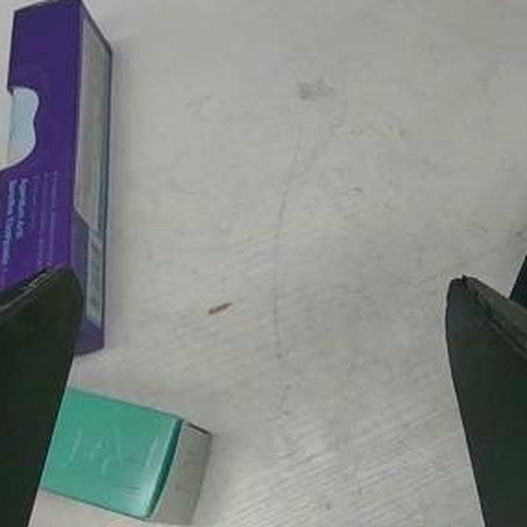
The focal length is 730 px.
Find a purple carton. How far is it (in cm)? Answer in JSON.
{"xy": [52, 185], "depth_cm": 34.3}
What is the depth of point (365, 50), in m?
0.403
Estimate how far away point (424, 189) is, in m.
0.359
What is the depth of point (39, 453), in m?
0.129
